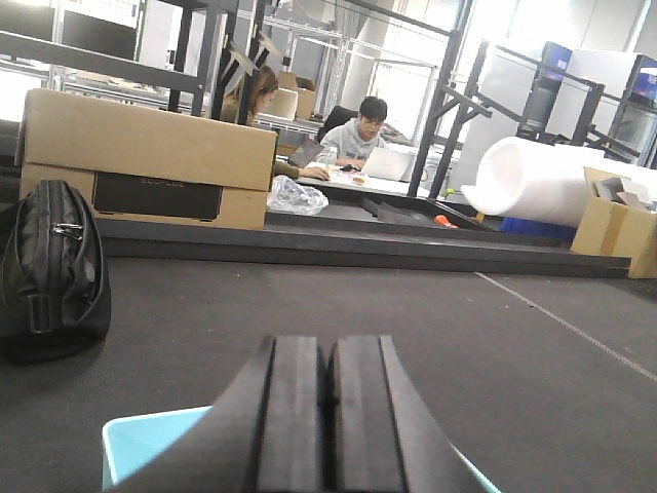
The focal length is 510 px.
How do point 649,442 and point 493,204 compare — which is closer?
point 649,442

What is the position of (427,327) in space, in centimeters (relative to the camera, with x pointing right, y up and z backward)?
(22.8, -20.9, -103.0)

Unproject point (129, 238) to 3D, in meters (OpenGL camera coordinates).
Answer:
(-0.372, -0.029, -1.024)

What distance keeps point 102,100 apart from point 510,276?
1.216m

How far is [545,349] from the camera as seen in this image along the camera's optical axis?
1.060 meters

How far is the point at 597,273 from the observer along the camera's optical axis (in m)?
1.744

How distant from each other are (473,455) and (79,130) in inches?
32.95

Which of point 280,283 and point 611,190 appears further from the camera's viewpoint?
point 611,190

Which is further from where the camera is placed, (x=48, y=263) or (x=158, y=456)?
(x=48, y=263)

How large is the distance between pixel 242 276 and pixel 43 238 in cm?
45.1

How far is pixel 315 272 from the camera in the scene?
46.88 inches

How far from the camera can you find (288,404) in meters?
0.088

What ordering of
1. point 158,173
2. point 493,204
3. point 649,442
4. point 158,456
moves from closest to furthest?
1. point 158,456
2. point 649,442
3. point 158,173
4. point 493,204

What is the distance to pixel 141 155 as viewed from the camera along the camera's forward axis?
995 millimetres

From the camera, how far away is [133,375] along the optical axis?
0.669 metres

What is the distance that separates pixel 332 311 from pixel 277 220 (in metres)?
0.437

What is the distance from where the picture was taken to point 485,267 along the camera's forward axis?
152.5cm

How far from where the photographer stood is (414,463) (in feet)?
0.246

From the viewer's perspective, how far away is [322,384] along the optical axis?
0.094m

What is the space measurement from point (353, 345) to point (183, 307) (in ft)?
2.698

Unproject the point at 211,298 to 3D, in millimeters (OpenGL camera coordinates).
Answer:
(-190, -137, -938)

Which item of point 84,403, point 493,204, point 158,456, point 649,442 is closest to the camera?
point 158,456

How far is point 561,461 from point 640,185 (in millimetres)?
1677
